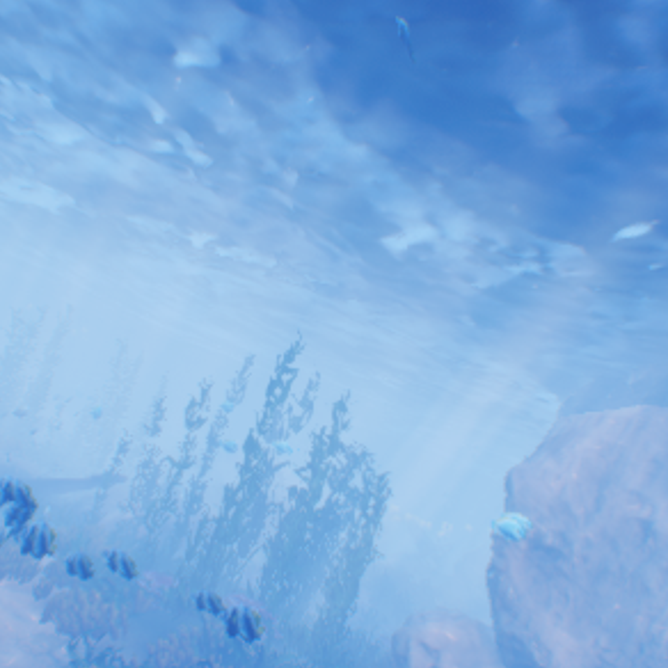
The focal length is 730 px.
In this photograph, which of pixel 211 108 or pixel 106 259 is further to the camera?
pixel 106 259

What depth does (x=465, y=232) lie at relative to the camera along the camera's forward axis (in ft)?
64.7

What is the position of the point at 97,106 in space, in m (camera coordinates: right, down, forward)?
(-6.72, -6.31, 20.80)

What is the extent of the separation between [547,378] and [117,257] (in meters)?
25.1

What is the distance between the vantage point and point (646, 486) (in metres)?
19.8

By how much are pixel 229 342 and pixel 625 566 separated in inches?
1806

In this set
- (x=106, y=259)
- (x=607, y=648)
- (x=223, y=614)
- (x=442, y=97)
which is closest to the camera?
(x=223, y=614)

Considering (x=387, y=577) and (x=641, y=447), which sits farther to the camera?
(x=387, y=577)

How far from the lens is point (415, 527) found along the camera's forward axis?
165 ft

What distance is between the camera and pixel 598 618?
18.1 metres

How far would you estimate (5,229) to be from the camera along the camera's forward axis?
159ft

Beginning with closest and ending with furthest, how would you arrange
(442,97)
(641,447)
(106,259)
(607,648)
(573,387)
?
(442,97) < (607,648) < (641,447) < (573,387) < (106,259)

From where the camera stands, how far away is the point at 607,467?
2036 centimetres

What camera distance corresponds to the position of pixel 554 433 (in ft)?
71.5

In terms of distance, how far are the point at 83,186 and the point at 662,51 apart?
24207 mm

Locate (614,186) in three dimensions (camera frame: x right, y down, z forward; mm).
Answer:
(5377, -2775, 14794)

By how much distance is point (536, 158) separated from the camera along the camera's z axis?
48.8 feet

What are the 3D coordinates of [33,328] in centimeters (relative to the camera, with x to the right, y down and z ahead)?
(-1676, -18, 3982)

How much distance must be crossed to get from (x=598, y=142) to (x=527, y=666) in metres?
12.1

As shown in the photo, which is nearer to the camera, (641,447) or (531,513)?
(531,513)

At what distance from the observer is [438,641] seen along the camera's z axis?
18151 mm

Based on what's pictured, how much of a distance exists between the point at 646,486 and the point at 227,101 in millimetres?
14603

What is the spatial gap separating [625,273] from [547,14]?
9071 mm
